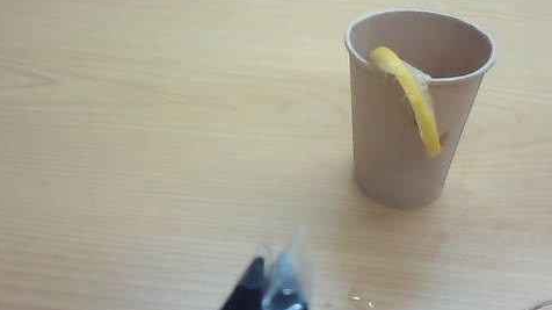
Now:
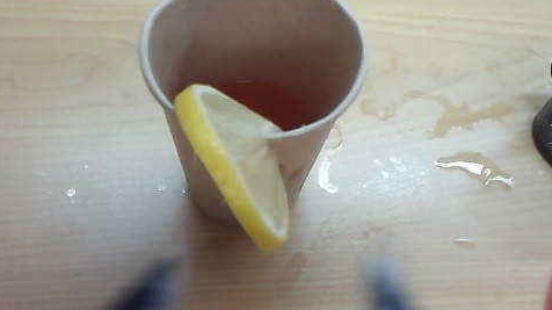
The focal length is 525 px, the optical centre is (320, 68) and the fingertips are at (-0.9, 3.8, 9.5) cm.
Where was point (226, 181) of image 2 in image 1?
[410, 87]
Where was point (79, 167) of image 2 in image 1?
[275, 157]
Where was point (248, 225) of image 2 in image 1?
[421, 119]
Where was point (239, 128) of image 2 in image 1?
[412, 70]
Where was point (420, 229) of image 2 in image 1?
[546, 229]
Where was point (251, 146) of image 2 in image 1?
[419, 81]
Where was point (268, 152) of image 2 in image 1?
[428, 89]
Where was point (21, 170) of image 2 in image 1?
[237, 156]
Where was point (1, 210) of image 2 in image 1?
[221, 176]
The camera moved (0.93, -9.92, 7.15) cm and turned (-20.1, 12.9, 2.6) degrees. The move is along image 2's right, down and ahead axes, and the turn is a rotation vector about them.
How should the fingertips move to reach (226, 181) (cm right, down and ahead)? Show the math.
Match in image 1: (410, 87)
Lens distortion: small
Corrected for the turn = (410, 87) rotated by (20.1, -12.9, -2.6) degrees = (288, -104)
Parallax in y = -104 - 181 = -285 px
Pixels from centre = -104 - 68 = -172 px
Depth = (focal length * move down - pixels from centre * move ahead) / parallax = (525 * (-9.92) - (-172) * 7.15) / (-285) = (-5208 - (-1229.8)) / (-285) = -3978.2 / (-285) = 14.0 cm
Right of the camera = (x - centre x) * depth / focal length = (226 - 320) * 14.0 / 525 = -2.5 cm
Down from the camera = (y - centre y) * depth / focal length = (181 - 68) * 14.0 / 525 = 3.0 cm
Offset = (right, down, depth) - fingertips = (-2.5, 3.0, 14.0) - (-0.9, 3.8, 9.5) = (-1.6, -0.8, 4.5) cm
Would closing now pinch that exact spot? no
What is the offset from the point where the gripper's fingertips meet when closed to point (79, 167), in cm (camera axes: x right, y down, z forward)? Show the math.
Match in image 1: (275, 157)
Lens distortion: small
Corrected for the turn = (275, 157) rotated by (20.1, -12.9, -2.6) degrees = (150, -25)
Parallax in y = -25 - 167 = -192 px
Pixels from centre = -25 - 68 = -93 px
Depth = (focal length * move down - pixels from centre * move ahead) / parallax = (525 * (-9.92) - (-93) * 7.15) / (-192) = (-5208 - (-664.95)) / (-192) = -4543.05 / (-192) = 23.7 cm
Right of the camera = (x - centre x) * depth / focal length = (79 - 320) * 23.7 / 525 = -10.9 cm
Down from the camera = (y - centre y) * depth / focal length = (167 - 68) * 23.7 / 525 = 4.5 cm
Offset = (right, down, depth) - fingertips = (-10.9, 4.5, 23.7) - (-0.9, 3.8, 9.5) = (-10.0, 0.7, 14.2) cm
Would closing now pinch that exact spot? no
